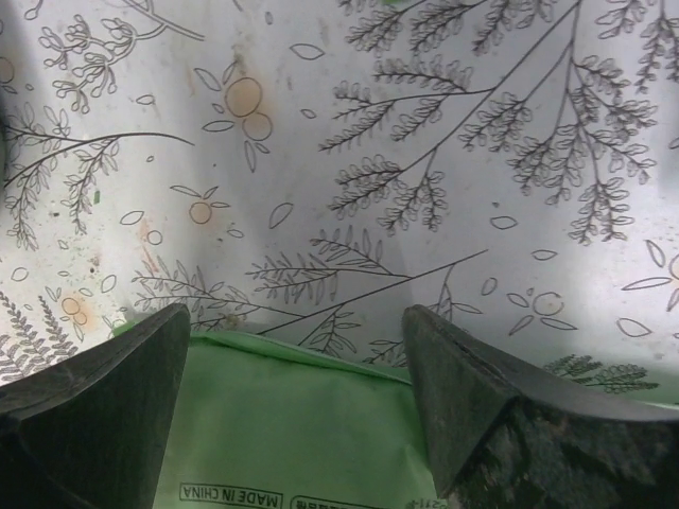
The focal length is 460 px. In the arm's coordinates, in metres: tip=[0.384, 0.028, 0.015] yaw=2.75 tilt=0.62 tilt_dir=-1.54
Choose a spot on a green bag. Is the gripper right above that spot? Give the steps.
Green bag: pixel (297, 437)
Going straight down, the gripper lands at: (304, 302)
Gap right in the picture ≈ 0.008 m
Gap up in the picture ≈ -0.029 m
Picture right, in the arm's axes = (cos(yaw), sin(yaw)) = (cos(2.75), sin(2.75)) = (-0.924, 0.382)
Picture up, in the arm's axes = (-sin(yaw), cos(yaw)) = (-0.382, -0.924)
Move = gap right × picture right + gap up × picture up = 0.008 × (-0.924, 0.382) + (-0.029) × (-0.382, -0.924) = (0.004, 0.030) m
Target = tip + move = (0.384, 0.028) + (0.004, 0.030) = (0.388, 0.058) m
Length of the move = √(0.004² + 0.030²) = 0.030 m
Lined up (within 0.02 m)? 0.030 ≥ 0.02, so no
